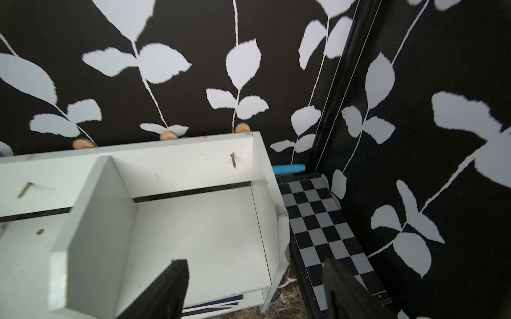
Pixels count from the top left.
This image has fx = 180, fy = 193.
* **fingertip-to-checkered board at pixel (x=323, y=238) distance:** 17 in
